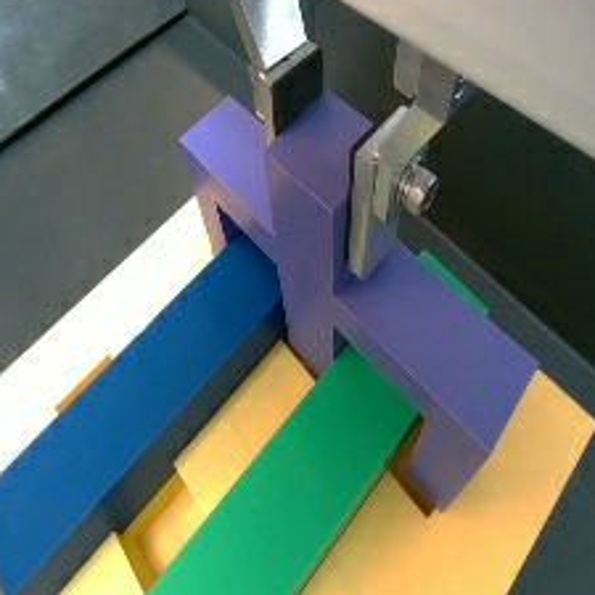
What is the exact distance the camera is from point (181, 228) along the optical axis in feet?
0.83

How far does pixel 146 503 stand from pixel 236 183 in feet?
0.40

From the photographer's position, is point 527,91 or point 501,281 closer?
point 527,91

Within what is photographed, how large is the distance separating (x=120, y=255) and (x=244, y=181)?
18.5 centimetres

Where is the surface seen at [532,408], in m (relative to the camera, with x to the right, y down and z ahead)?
(0.111, 0.039, 0.190)

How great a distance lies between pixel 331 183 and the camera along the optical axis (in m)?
0.13

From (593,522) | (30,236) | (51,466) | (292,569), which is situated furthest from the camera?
(30,236)

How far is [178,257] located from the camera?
246 mm

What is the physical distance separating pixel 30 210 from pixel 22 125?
0.08 m

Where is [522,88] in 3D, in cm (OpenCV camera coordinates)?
(3.7, -2.6, 6.7)

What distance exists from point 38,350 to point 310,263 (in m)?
0.17

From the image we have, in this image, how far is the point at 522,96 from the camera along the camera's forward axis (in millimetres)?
68

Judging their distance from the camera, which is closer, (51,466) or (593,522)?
(51,466)

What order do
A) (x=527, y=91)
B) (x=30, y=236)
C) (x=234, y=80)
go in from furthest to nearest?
(x=234, y=80) > (x=30, y=236) > (x=527, y=91)

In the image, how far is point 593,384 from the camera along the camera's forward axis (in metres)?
0.24

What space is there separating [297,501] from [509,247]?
0.19 meters

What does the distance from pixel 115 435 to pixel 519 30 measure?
176mm

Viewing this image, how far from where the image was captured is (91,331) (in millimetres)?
230

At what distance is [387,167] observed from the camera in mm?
108

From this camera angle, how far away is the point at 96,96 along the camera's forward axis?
0.41 metres

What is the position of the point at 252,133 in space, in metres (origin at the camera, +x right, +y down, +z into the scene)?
(-0.020, -0.056, 0.188)

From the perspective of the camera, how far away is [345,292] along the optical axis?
0.15 meters

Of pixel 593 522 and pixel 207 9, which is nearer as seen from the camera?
pixel 593 522
